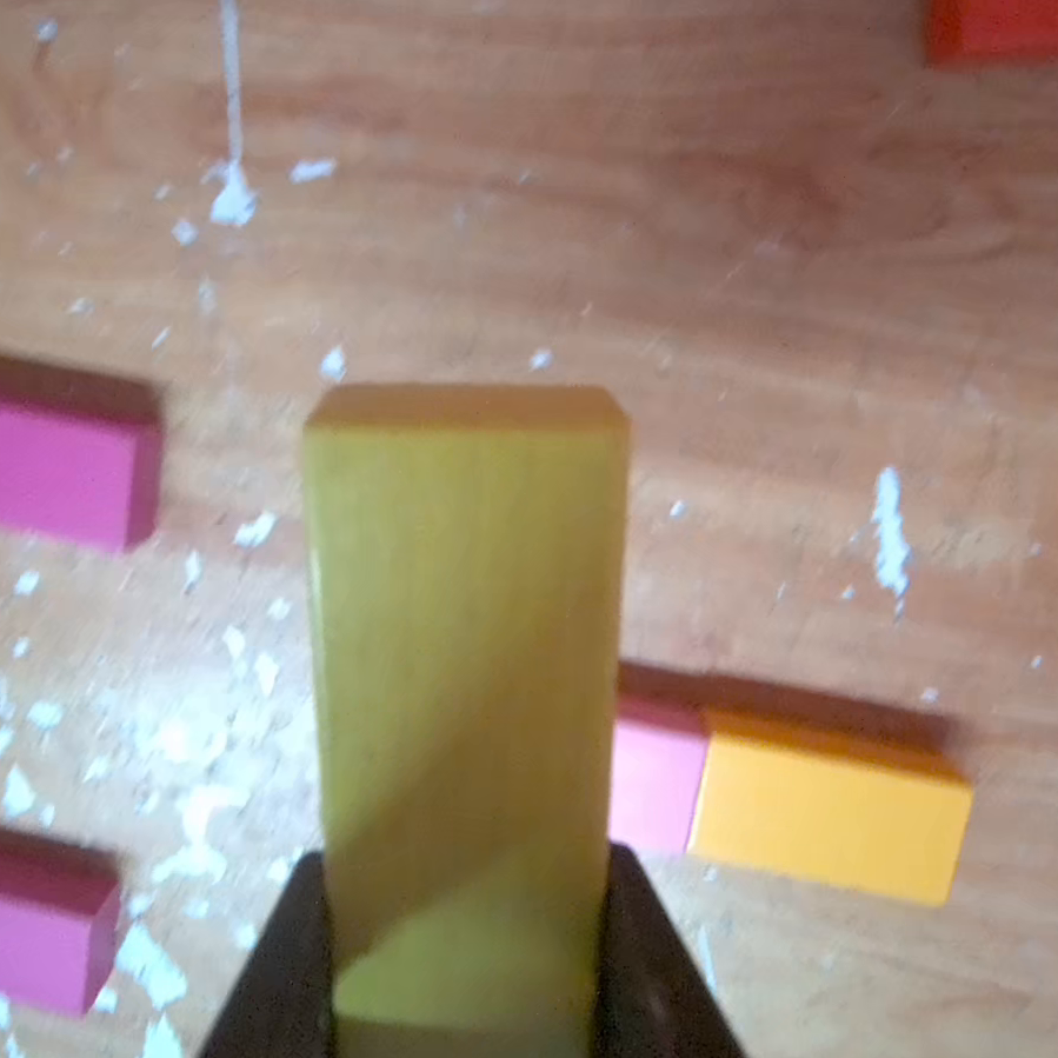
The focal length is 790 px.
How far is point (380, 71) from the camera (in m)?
0.189
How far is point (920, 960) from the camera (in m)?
0.206
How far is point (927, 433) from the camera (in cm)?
18.9
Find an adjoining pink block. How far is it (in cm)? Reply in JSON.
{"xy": [32, 470], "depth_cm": 19.1}
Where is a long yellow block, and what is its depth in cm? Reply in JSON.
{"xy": [463, 490], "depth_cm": 7.8}
